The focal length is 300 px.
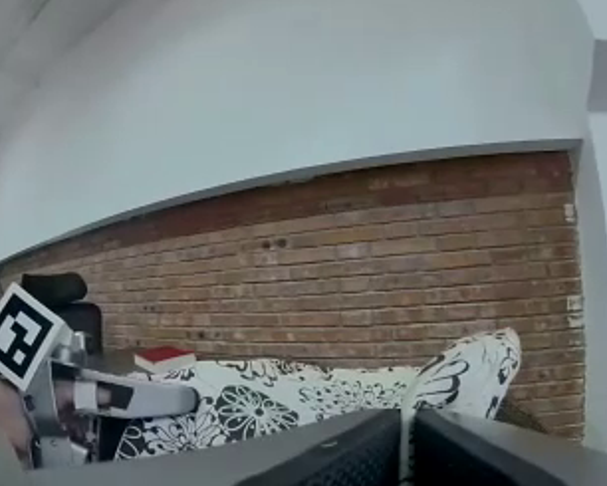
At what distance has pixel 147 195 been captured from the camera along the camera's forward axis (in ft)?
4.643

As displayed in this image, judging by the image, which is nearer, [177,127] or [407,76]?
[407,76]

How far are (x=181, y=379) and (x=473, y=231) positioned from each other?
90.7 cm

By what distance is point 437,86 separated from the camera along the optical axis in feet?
2.734

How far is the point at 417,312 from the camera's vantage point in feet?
3.081

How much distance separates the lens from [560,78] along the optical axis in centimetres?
64.1

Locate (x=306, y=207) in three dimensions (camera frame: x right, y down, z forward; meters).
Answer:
(0.009, -0.136, 1.173)

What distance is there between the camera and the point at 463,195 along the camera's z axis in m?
0.897

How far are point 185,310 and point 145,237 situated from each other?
0.471 meters

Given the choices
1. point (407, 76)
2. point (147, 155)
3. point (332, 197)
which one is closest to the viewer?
point (407, 76)

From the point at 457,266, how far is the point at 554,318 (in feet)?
1.246

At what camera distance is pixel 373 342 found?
1.005 m

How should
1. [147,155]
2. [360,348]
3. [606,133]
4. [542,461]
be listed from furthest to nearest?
[147,155] → [360,348] → [606,133] → [542,461]

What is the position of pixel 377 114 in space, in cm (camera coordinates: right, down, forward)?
(22.0, -42.2, 91.9)

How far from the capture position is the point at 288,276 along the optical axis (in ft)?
3.890

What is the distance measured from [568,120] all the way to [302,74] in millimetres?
925

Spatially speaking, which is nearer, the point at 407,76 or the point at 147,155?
the point at 407,76

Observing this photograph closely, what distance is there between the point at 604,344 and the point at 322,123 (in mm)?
1143

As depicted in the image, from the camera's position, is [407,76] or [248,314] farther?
[248,314]

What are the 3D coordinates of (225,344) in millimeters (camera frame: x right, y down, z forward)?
(-353, 428, 1318)

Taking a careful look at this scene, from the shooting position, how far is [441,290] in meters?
0.907

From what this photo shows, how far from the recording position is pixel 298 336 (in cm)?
114.8

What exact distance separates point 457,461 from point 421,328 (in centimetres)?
95.7
